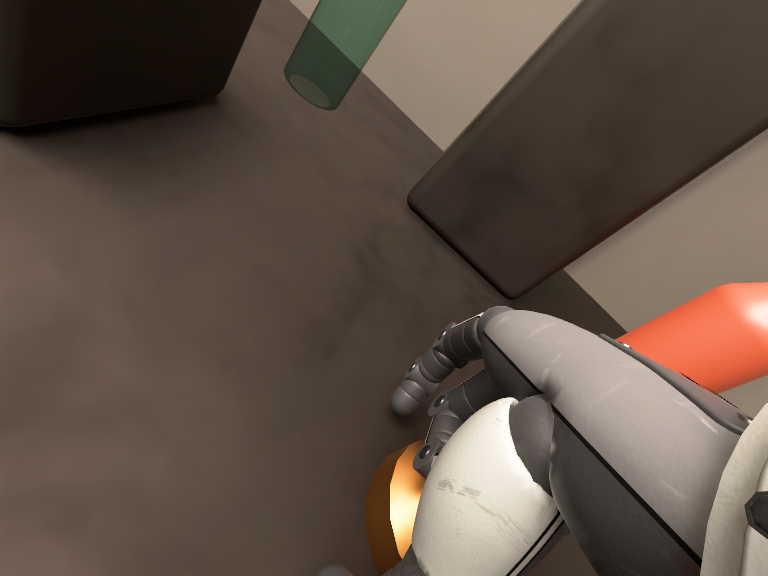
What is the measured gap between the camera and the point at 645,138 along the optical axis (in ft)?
0.744

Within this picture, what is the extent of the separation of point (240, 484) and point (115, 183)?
0.121 meters

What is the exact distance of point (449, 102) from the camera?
100.7 centimetres

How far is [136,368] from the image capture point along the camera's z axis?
0.120 metres

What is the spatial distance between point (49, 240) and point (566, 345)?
0.153 meters

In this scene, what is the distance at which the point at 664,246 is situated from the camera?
0.852 m

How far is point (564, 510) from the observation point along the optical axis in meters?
0.060

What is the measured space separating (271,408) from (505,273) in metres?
0.210

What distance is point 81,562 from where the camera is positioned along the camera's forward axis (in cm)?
9.0

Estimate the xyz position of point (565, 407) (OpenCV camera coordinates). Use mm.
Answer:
(31, 20, 67)

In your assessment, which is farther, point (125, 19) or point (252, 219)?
point (252, 219)

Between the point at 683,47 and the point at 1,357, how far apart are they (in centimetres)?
30.5

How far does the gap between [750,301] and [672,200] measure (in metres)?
0.928

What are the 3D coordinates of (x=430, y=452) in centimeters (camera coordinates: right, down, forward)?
(1.5, 5.2, 12.4)

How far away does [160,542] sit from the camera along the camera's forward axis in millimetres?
100

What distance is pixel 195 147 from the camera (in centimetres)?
19.3

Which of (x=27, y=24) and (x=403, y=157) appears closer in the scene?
(x=27, y=24)

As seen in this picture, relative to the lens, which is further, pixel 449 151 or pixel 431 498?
pixel 449 151

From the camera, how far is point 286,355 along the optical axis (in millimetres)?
156

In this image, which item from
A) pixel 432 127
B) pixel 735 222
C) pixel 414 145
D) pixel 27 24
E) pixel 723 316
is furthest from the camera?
pixel 432 127

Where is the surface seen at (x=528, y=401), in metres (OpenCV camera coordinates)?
(0.028, 0.022, 0.076)

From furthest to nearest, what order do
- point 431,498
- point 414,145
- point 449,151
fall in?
point 414,145, point 449,151, point 431,498

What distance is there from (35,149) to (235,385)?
0.110m
